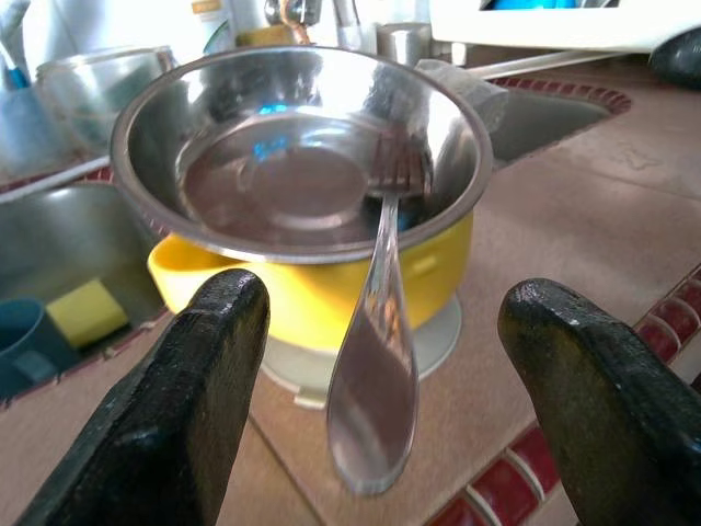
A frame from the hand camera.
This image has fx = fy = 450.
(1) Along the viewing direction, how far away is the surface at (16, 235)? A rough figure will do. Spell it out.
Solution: Four hundred thirty-six millimetres
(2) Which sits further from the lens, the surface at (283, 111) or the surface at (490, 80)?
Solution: The surface at (490, 80)
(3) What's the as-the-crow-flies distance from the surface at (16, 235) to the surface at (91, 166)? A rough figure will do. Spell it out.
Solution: Ninety-nine millimetres
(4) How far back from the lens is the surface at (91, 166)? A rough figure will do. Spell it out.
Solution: Four hundred forty-two millimetres
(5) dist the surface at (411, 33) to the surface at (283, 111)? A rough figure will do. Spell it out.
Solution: Five hundred nine millimetres
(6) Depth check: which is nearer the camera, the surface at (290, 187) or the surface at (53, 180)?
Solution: The surface at (290, 187)
